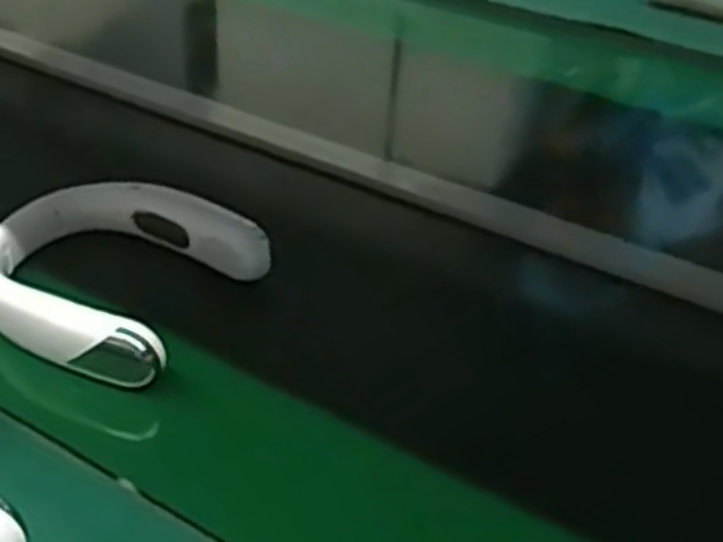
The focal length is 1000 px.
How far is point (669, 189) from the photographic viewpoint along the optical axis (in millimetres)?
1807

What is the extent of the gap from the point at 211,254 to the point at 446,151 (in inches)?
46.19

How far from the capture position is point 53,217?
0.886 meters

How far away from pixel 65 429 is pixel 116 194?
0.229m

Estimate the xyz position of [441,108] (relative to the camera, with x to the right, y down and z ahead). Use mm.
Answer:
(146, -310, 1956)

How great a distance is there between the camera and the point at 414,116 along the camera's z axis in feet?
6.591

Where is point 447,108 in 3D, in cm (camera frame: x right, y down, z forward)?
(15.7, -30.8, 194.4)

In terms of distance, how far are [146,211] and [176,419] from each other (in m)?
0.221

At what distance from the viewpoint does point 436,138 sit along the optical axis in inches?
78.38

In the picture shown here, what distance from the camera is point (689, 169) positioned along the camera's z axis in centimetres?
176.1

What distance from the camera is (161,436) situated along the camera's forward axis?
77.1 cm

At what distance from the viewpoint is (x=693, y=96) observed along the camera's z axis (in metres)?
1.688

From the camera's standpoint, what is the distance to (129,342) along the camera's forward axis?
0.724 metres

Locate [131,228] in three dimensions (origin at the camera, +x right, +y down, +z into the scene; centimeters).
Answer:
(-21.3, -4.0, 90.9)

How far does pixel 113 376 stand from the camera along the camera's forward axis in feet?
2.442
